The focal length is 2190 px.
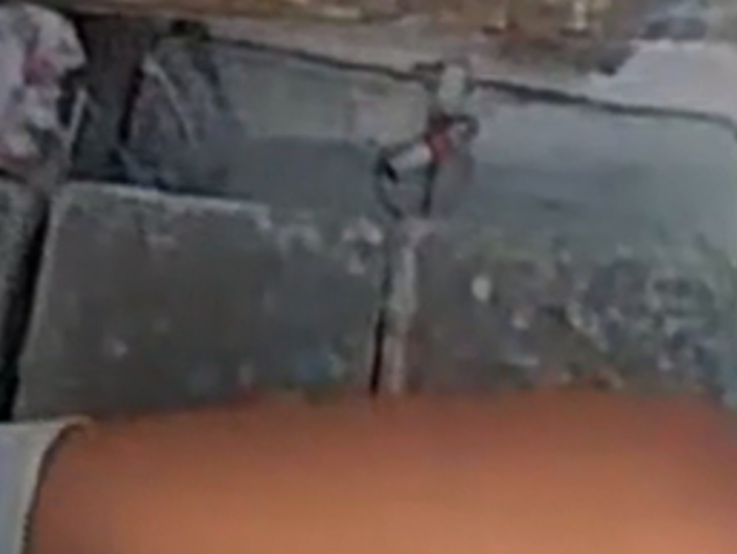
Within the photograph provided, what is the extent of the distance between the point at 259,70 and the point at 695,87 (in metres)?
0.155

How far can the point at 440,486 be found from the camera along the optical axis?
0.489 metres

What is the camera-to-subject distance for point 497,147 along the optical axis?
0.776 metres

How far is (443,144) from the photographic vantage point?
30.59 inches

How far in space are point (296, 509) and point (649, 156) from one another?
0.324 metres

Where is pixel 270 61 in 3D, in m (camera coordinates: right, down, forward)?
(-0.035, -0.078, 0.791)

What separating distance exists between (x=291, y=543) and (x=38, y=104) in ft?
0.881

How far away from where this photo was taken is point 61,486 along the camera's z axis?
499 mm

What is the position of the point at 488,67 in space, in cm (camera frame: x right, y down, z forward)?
(4.3, -7.6, 80.2)

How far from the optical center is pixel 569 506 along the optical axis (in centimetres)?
48.4

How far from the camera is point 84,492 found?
1.625ft

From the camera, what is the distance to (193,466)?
503mm

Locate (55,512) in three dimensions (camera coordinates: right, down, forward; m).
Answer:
(-0.070, 0.053, 0.493)

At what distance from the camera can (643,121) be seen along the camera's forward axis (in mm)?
787

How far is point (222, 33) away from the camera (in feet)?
2.631
